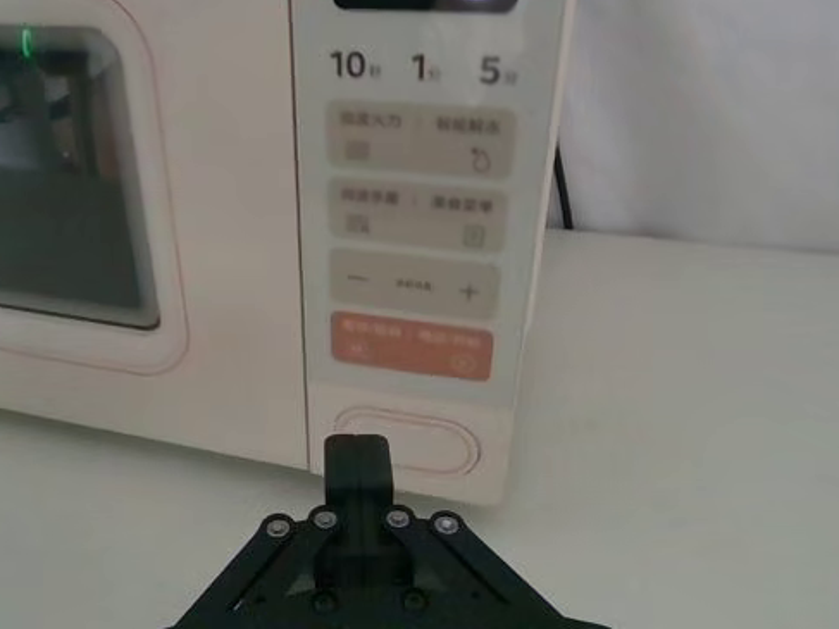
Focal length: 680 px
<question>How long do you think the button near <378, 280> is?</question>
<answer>Roughly 5.6 centimeters.</answer>
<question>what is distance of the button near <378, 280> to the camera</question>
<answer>Roughly 23.2 centimeters.</answer>
